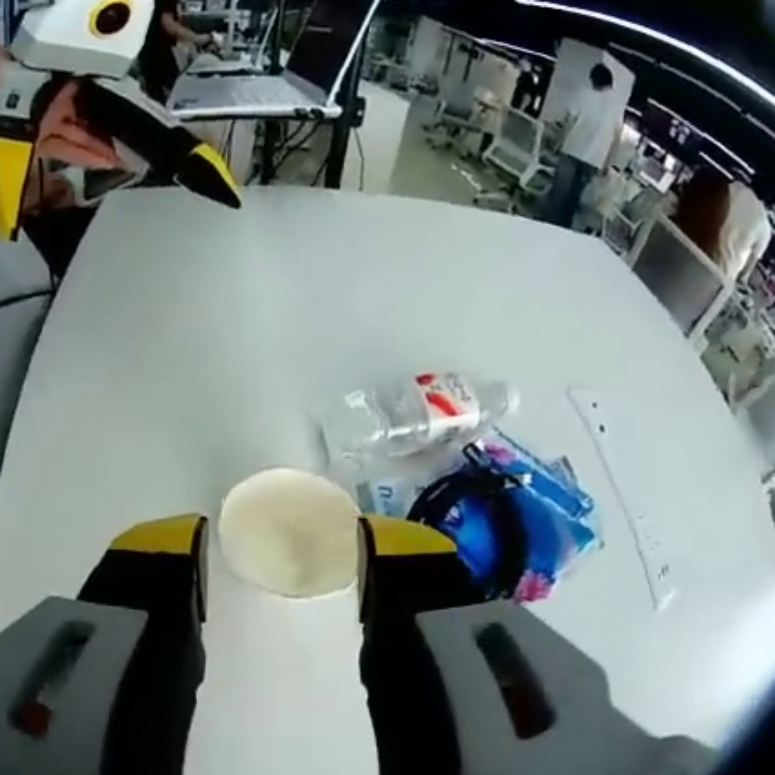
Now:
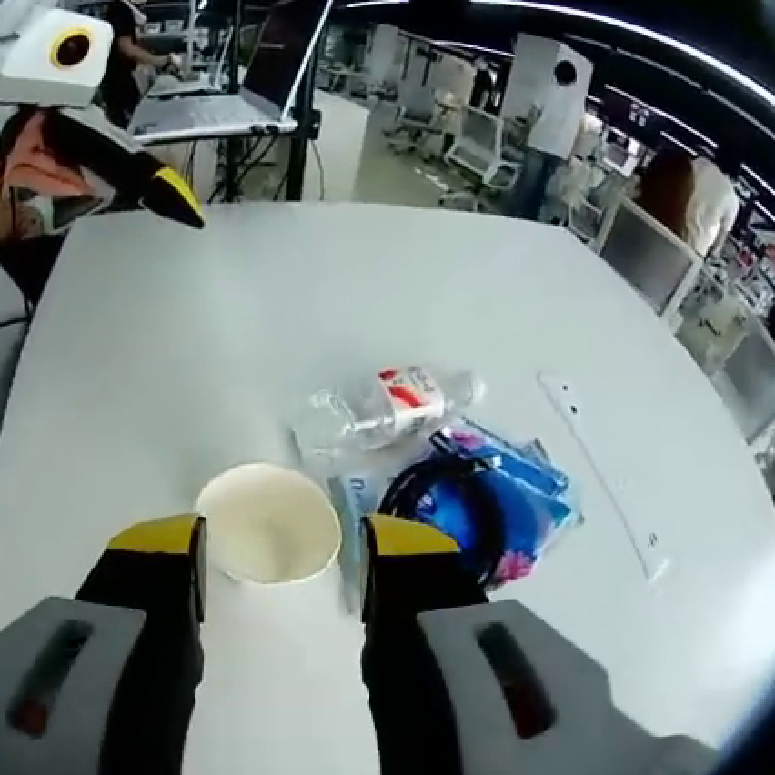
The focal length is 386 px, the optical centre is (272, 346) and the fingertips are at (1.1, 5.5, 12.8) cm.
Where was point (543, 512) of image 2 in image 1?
[566, 534]
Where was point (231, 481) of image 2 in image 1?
[258, 485]
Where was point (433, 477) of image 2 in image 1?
[463, 490]
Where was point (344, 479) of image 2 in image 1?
[373, 486]
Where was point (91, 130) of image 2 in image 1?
[127, 101]
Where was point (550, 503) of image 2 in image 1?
[574, 525]
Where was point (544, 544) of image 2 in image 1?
[564, 568]
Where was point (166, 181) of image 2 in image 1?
[204, 157]
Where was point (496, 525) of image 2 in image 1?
[518, 544]
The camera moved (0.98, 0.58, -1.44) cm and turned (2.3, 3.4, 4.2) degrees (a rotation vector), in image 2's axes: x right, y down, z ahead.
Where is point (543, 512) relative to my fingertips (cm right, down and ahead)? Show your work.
Match in image 1: (566, 534)
Lens distortion: too large to triangulate
Depth by eye ≈ 21.3 cm
Right of the camera ≈ 20.0 cm
Down from the camera ≈ 12.3 cm
Offset = (right, down, depth) - fingertips = (20.0, 12.3, 21.3) - (1.1, 5.5, 12.8) = (18.9, 6.8, 8.5) cm
If I closed now, would that point be between the fingertips? no
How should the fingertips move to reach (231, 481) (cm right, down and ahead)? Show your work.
Match in image 1: (258, 485)
Lens distortion: small
Corrected for the turn = (258, 485) rotated by (-2.3, -3.4, -4.2) degrees = (246, 505)
Disparity in y = 505 - 481 = 24 px
Pixels from centre = 505 - 346 = 159 px
Depth = (focal length × move down - pixels from centre × move ahead) / disparity = (386 × 0.58 - 159 × (-1.44)) / 24 = (223.88 - (-228.96)) / 24 = 452.84 / 24 = 18.9 cm
Right of the camera ≈ -2.1 cm
Down from the camera ≈ 6.9 cm
Offset = (right, down, depth) - fingertips = (-2.1, 6.9, 18.9) - (1.1, 5.5, 12.8) = (-3.2, 1.4, 6.1) cm
If I closed now, would that point be between the fingertips? no
